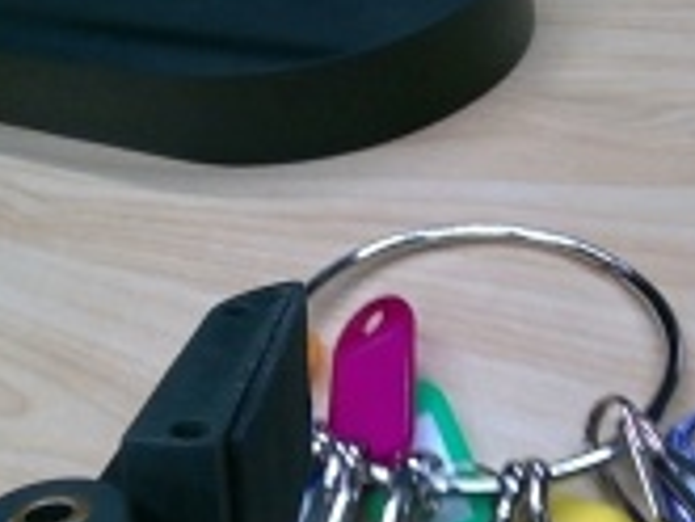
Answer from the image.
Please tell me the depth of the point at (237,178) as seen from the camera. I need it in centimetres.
~27.1 cm.
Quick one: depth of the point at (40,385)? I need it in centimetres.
~21.8 cm.
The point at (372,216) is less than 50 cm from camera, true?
Yes.
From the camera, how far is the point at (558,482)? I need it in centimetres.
~15.5 cm.
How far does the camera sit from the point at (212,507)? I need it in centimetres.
~7.3 cm.
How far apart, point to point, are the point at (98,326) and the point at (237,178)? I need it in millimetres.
~64 mm.
